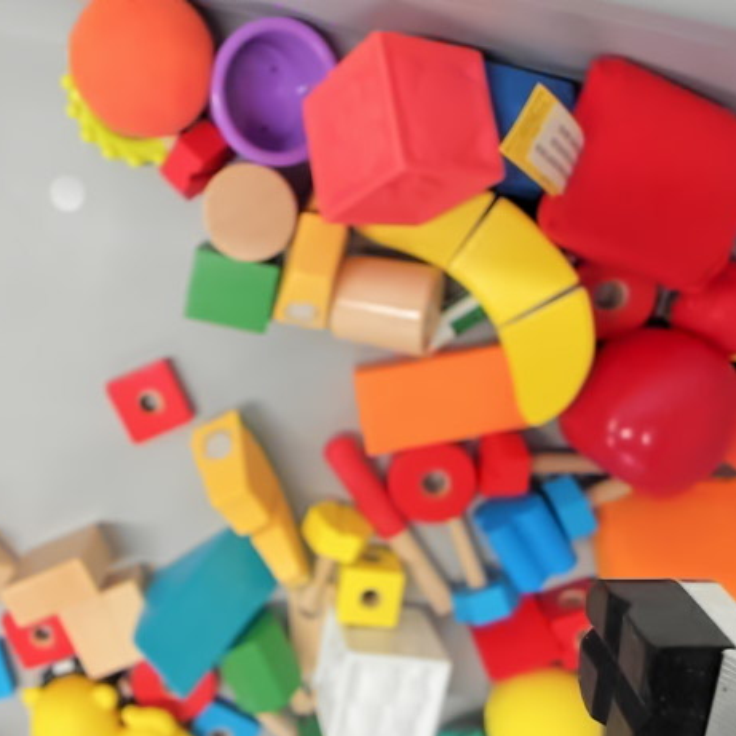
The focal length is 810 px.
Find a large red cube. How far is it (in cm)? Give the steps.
Location: (401, 128)
Edge pixels: (308, 140), (494, 115)
Size in pixels = sqrt((494 - 308)^2 + (140 - 115)^2) = 188 px
True size ≈ 7.7 cm
Depth = focal length * true size / size in pixels = 810 * 7.7 / 188 = 33.2 cm
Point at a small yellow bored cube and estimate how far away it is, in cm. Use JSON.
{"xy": [368, 588], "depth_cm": 42.6}
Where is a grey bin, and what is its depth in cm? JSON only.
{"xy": [63, 321], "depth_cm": 41.6}
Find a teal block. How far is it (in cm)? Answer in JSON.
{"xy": [200, 605], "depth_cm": 41.8}
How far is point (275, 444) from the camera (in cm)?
43.7
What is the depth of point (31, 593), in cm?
40.5
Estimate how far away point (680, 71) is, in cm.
34.2
